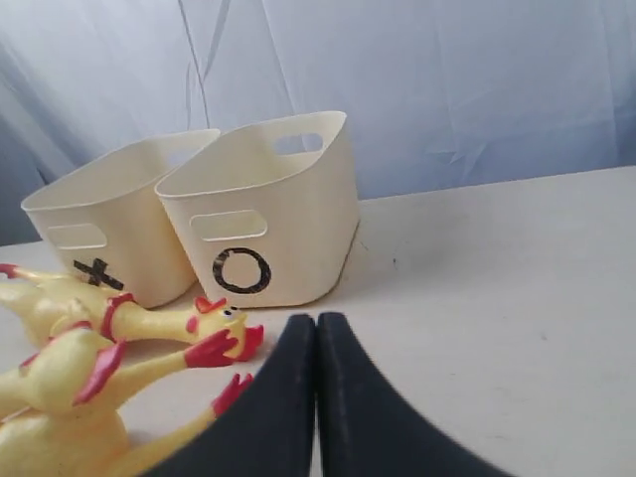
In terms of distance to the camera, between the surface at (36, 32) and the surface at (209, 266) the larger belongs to the surface at (36, 32).
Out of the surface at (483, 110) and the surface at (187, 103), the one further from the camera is the surface at (187, 103).
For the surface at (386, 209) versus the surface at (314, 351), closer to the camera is the surface at (314, 351).
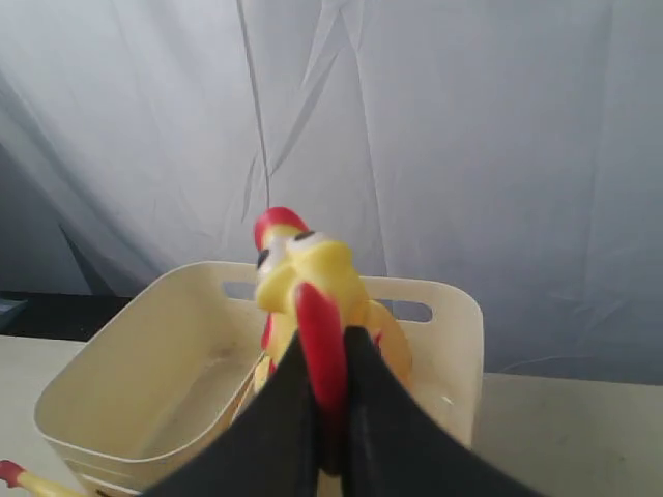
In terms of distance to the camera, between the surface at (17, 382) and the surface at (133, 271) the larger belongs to the surface at (133, 271).
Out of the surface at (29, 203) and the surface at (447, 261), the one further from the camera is the surface at (29, 203).
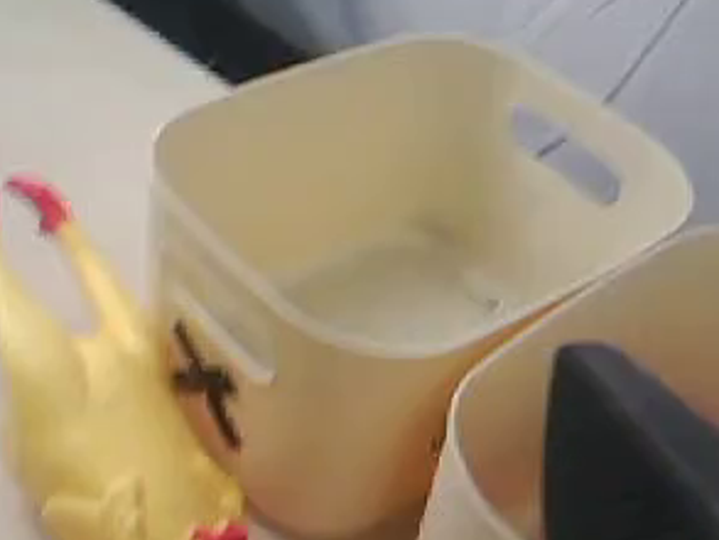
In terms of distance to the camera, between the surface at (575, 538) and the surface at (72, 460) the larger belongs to the surface at (72, 460).
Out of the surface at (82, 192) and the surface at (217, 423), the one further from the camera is the surface at (82, 192).
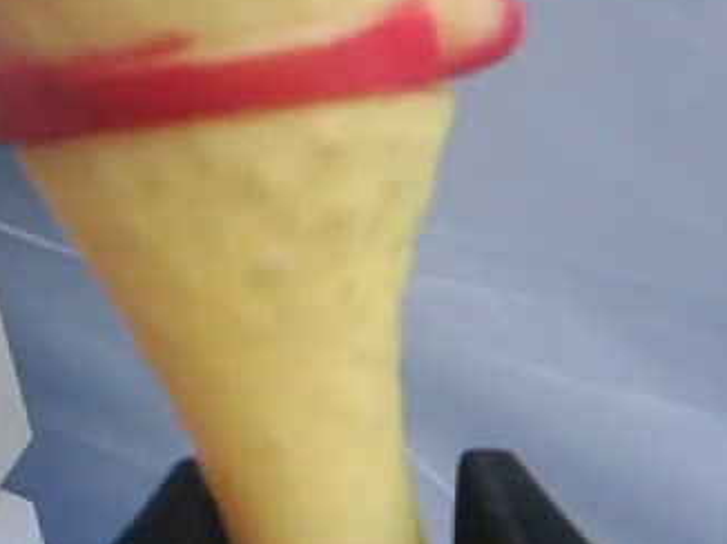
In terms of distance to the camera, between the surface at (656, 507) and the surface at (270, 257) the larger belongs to the surface at (656, 507).
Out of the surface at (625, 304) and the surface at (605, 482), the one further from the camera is the surface at (605, 482).
